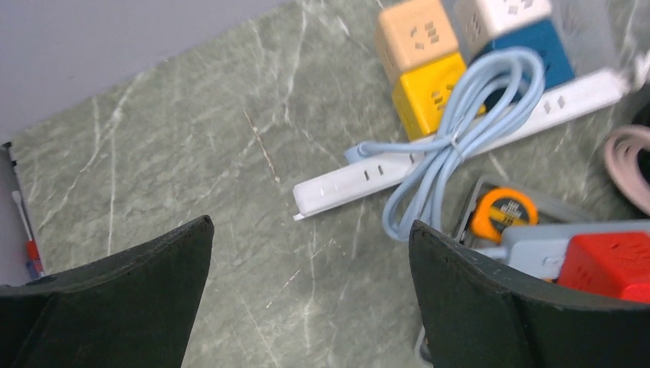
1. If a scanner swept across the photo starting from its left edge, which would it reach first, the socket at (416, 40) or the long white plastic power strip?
the socket
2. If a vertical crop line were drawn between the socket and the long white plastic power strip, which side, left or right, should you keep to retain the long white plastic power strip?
right
